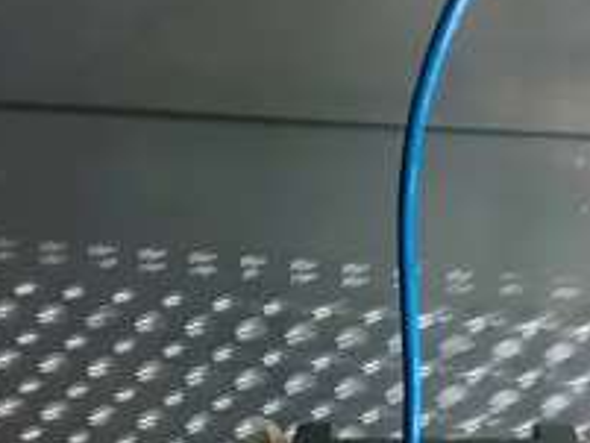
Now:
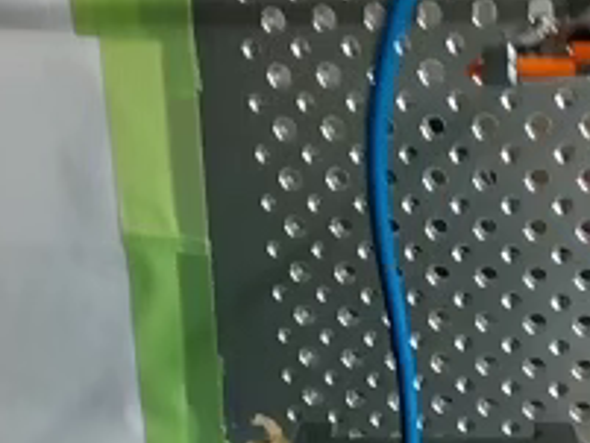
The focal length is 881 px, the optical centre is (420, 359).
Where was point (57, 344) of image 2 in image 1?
out of view
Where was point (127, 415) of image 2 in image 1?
out of view
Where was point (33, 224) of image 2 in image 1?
out of view
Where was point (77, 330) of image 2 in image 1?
out of view
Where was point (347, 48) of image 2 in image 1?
out of view
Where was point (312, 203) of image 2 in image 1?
out of view
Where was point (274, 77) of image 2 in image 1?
out of view
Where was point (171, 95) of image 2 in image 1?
out of view
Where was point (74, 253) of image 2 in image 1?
out of view
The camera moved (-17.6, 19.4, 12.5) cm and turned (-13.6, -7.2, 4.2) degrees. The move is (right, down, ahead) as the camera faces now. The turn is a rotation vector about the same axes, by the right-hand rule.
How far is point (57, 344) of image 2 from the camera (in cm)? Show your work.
Same point in image 1: out of view, so can't triangulate
Depth by eye ≈ 42.4 cm
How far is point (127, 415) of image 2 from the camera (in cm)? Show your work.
Same point in image 1: out of view, so can't triangulate
Depth by eye ≈ 42.9 cm
